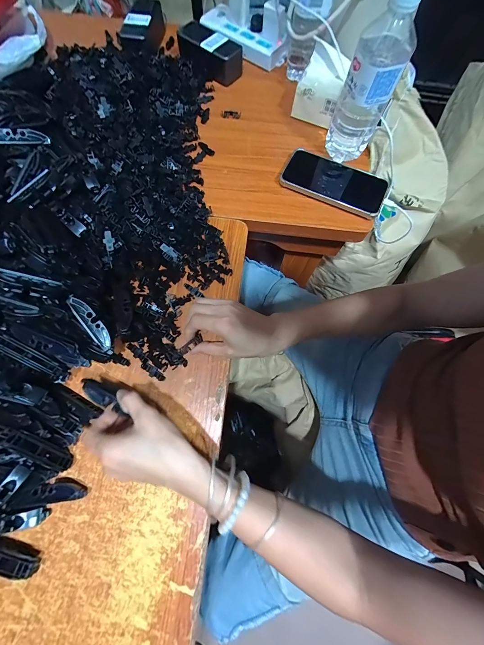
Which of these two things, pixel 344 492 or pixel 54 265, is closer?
pixel 54 265

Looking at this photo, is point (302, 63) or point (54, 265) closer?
point (54, 265)

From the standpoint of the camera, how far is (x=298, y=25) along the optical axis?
41.4cm

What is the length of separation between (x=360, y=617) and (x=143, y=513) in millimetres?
225

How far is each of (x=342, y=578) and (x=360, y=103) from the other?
1.776 feet

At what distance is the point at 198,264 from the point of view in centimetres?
39.2

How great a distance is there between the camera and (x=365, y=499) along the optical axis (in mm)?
410

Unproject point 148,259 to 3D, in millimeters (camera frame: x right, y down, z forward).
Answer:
(-135, -92, 380)

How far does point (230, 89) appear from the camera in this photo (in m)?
0.49

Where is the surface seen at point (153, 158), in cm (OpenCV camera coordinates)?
(-13.2, -24.6, 38.1)

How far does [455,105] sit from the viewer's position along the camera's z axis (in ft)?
2.23

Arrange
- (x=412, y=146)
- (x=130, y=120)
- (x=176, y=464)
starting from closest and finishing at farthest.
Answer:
(x=176, y=464)
(x=130, y=120)
(x=412, y=146)

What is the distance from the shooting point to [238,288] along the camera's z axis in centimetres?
39.6

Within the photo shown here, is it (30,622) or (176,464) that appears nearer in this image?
(176,464)

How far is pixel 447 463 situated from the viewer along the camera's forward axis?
11.45 inches

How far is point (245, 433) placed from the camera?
0.75 meters

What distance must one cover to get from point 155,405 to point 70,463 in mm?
108

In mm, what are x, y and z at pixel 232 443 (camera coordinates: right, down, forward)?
(-26, 309, 738)

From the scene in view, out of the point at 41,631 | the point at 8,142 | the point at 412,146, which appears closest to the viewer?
the point at 41,631

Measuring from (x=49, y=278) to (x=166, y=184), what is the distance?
21.4cm

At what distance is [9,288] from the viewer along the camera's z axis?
0.970 ft

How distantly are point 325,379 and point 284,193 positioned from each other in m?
0.33

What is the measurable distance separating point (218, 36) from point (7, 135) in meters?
0.40
